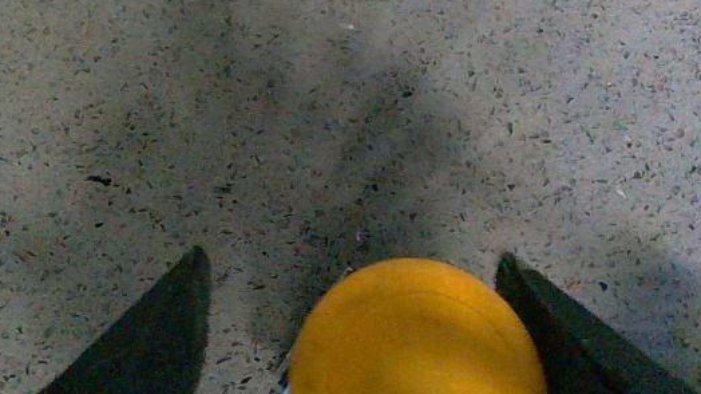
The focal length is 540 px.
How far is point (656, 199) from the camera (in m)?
0.165
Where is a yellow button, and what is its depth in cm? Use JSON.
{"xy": [415, 373], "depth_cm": 7.4}
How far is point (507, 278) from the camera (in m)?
0.095
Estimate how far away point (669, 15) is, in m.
0.195
